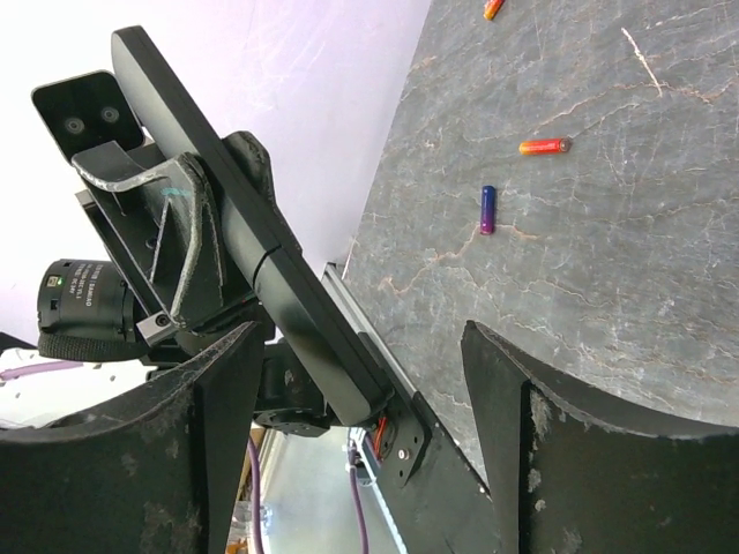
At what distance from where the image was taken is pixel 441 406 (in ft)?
1.33

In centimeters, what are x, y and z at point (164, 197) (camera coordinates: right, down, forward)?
(-7.5, -2.9, 16.6)

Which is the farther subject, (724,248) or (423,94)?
(423,94)

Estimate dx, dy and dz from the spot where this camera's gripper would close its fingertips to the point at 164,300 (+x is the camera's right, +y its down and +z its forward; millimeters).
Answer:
(-82, -9, 37)

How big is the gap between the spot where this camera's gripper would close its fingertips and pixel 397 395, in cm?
32.9

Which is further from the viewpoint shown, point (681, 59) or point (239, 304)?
point (681, 59)

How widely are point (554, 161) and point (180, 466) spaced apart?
331mm

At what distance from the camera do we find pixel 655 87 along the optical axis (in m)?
0.27

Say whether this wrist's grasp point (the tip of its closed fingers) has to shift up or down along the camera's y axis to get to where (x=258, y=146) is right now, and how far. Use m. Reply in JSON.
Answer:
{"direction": "up", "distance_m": 0.059}

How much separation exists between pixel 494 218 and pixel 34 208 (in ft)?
1.89

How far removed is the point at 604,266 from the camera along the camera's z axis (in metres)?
0.28

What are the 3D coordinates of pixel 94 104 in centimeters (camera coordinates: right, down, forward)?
(-14.2, -9.0, 23.1)

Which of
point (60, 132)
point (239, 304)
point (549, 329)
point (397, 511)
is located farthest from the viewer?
point (397, 511)

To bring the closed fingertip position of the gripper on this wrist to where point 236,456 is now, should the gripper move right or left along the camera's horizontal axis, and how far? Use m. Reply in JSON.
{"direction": "left", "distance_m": 0.032}

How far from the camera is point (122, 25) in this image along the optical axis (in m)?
0.54

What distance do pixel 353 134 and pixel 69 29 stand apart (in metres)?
0.37

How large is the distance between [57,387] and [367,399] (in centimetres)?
34.0

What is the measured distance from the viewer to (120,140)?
0.796ft

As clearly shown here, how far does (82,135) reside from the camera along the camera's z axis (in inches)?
9.12

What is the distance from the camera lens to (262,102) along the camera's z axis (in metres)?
0.62

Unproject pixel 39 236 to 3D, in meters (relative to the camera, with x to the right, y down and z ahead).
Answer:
(-0.435, -0.055, 0.593)

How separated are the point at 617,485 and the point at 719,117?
0.26 metres

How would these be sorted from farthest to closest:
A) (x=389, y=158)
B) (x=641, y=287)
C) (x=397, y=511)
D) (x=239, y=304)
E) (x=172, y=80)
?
(x=389, y=158) > (x=397, y=511) > (x=641, y=287) > (x=239, y=304) > (x=172, y=80)

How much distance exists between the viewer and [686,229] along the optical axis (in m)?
0.24

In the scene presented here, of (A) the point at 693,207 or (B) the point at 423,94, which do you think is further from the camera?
(B) the point at 423,94

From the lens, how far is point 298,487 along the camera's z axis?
68.6 cm
